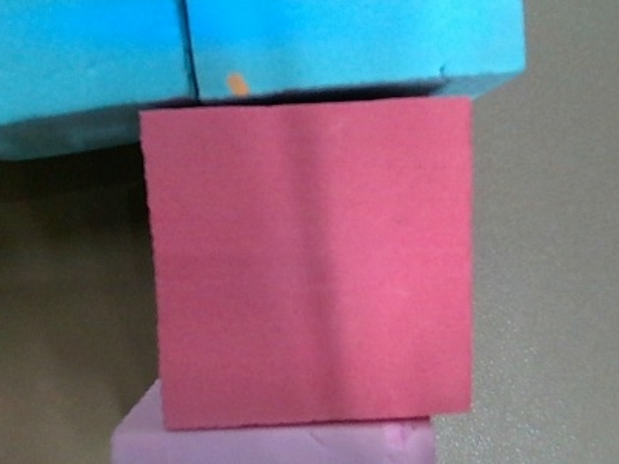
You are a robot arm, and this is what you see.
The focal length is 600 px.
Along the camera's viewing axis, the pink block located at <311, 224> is 109 mm out.
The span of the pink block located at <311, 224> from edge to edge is 58 mm.
